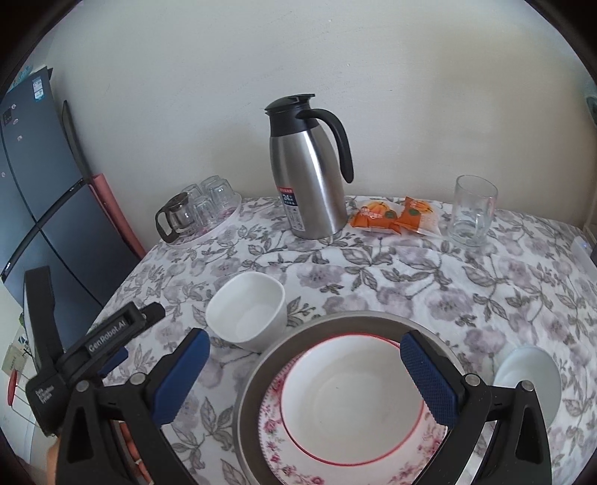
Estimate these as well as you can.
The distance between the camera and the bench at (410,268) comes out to 340 mm.
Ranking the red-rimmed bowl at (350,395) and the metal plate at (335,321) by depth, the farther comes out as the metal plate.
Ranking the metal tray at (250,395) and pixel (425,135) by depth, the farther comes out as pixel (425,135).
